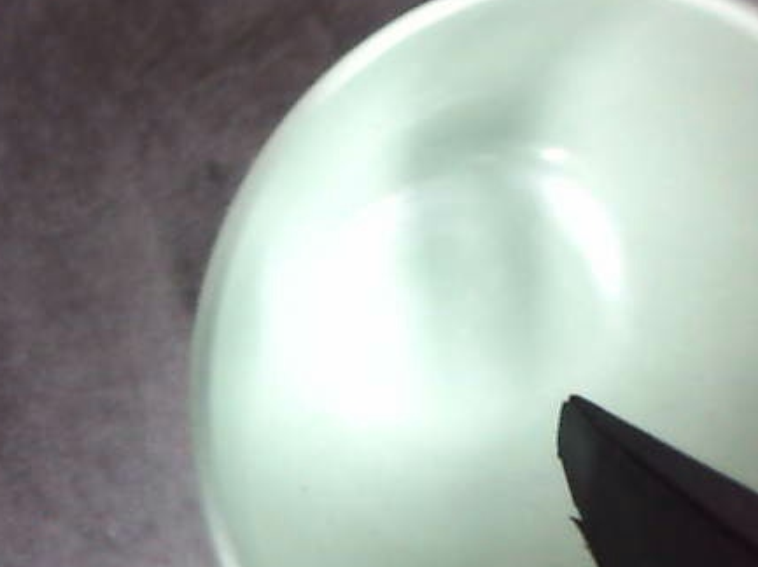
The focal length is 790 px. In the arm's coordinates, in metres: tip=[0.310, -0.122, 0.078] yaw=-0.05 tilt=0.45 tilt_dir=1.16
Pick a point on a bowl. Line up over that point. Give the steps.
Bowl: pixel (501, 319)
Spot straight below the gripper: (254, 402)
Offset right in the picture ≈ 0.062 m
Offset up in the picture ≈ 0.013 m
Picture right, in the arm's axes = (cos(yaw), sin(yaw)) = (cos(-0.05), sin(-0.05)) = (0.999, -0.050)
Picture up, in the arm's axes = (-sin(yaw), cos(yaw)) = (0.050, 0.999)
Move = offset right × picture right + offset up × picture up = 0.062 × (0.999, -0.050) + 0.013 × (0.050, 0.999) = (0.063, 0.010) m
Goal = tip + move = (0.310, -0.122) + (0.063, 0.010) = (0.373, -0.112) m
Distance to move = √(0.063² + 0.010²) = 0.064 m
Lined up already (within 0.02 m)? 0.064 ≥ 0.02, so no
